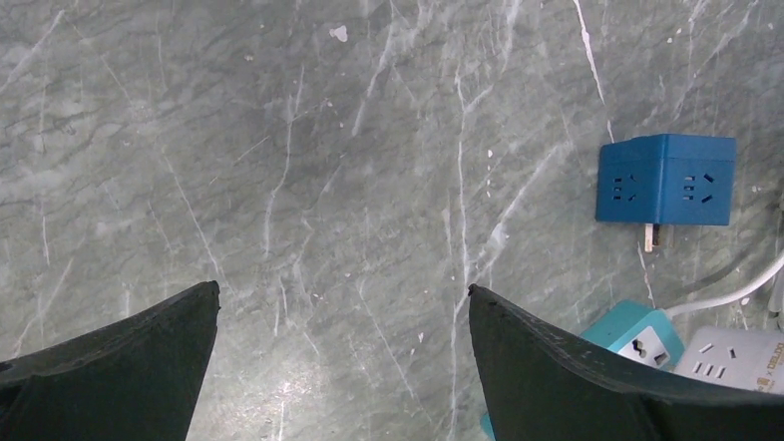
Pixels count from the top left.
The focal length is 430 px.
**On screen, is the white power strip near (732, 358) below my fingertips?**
yes

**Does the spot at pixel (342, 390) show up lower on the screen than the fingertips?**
yes

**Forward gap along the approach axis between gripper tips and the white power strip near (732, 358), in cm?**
2.5

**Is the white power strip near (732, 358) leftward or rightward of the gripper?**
right

